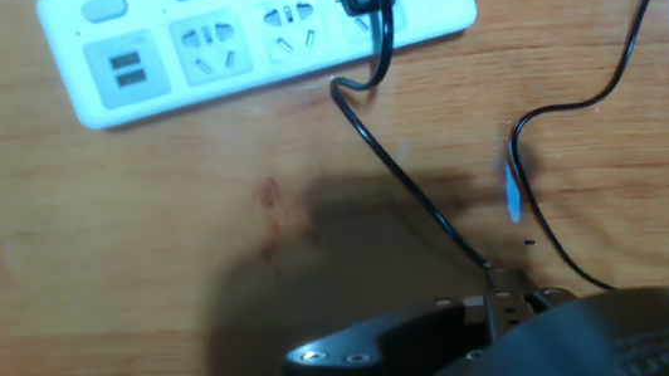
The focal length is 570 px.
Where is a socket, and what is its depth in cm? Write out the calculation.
Pixel: (208, 34)
Endpoints: (202, 15), (219, 80)
Apparent size = √((219 − 202)² + (80 − 15)²) = 67 px
Actual size ≈ 3.3 cm
Depth = focal length × actual size ÷ apparent size = 570 × 3.3 ÷ 67 = 28.1 cm
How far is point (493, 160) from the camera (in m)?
0.356
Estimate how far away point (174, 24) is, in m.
0.284
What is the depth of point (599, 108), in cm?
36.4
